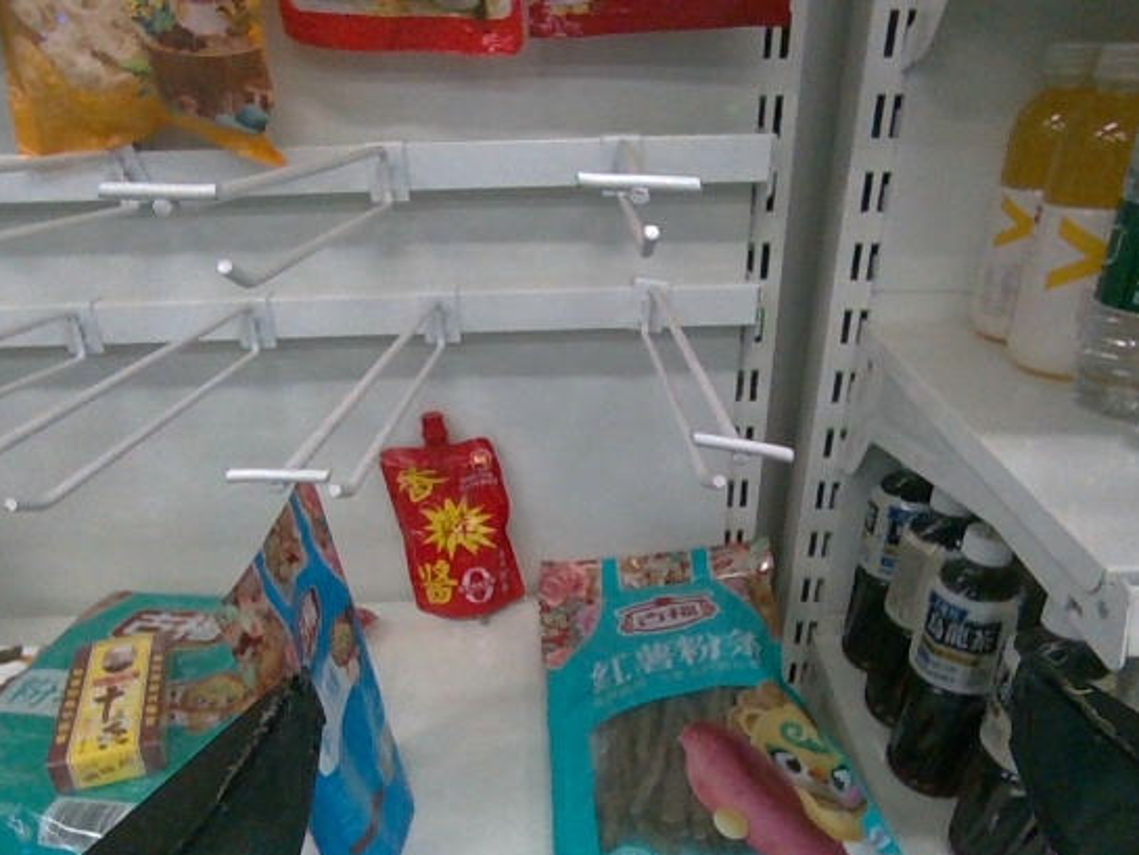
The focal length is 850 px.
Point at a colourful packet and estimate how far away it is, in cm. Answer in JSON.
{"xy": [103, 74], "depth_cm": 48.9}
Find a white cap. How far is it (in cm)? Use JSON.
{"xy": [981, 544], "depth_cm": 53.3}
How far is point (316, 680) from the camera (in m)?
0.437
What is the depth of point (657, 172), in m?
0.557
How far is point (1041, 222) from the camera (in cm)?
50.3
